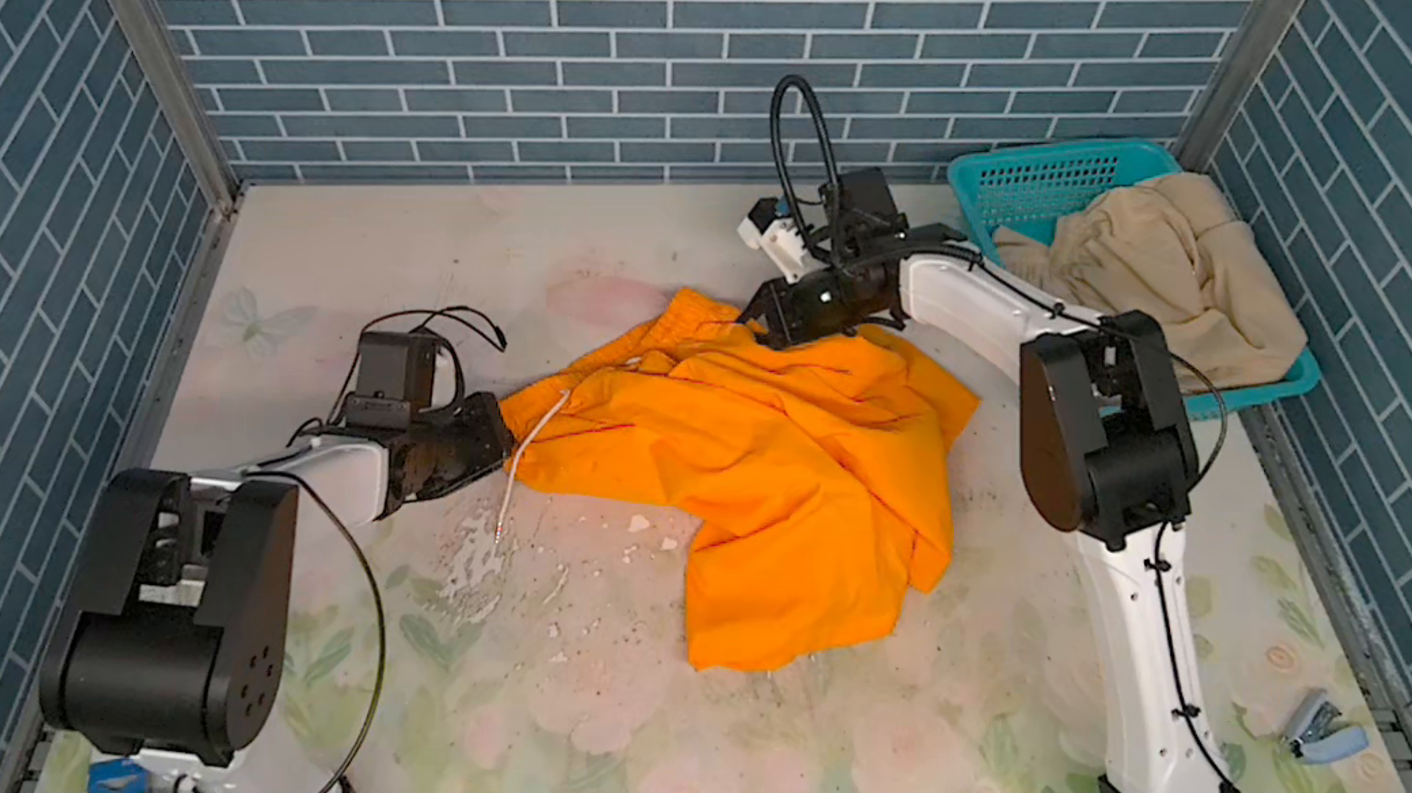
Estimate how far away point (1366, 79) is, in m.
0.948
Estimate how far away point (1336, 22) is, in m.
0.996
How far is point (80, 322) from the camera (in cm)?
99.0
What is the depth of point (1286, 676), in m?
0.866
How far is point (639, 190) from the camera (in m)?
1.261
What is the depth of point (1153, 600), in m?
0.641
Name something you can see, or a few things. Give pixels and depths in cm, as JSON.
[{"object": "small blue white clip", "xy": [1324, 738], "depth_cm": 80.9}]
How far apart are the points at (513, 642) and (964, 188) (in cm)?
66.9
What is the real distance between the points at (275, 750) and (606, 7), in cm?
77.9
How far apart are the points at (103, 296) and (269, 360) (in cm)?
17.4
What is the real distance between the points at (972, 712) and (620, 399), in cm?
40.8
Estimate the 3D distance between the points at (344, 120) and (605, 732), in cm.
76.7
